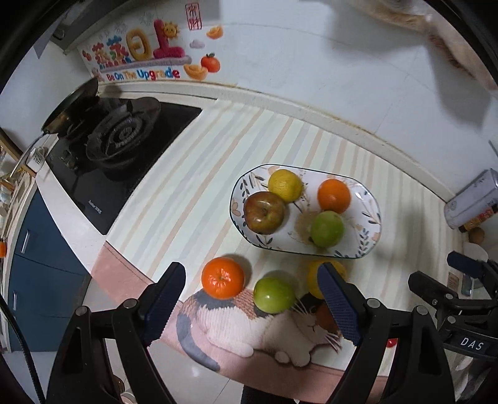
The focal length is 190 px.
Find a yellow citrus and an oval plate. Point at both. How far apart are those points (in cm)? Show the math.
Yellow citrus: pixel (284, 183), depth: about 29.0 cm
Oval plate: pixel (362, 216), depth: about 31.5 cm
Gap in the image plane: about 16.6 cm
Depth gap = 31.5 - 29.0 = 2.5 cm
Distance = sqrt(gap in the image plane^2 + depth gap^2) = sqrt(16.6^2 + 2.5^2) = 16.8 cm
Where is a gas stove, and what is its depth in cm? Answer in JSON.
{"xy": [102, 156], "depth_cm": 37.2}
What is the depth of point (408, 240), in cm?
30.1
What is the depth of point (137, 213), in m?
0.336
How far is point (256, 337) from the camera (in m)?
0.250
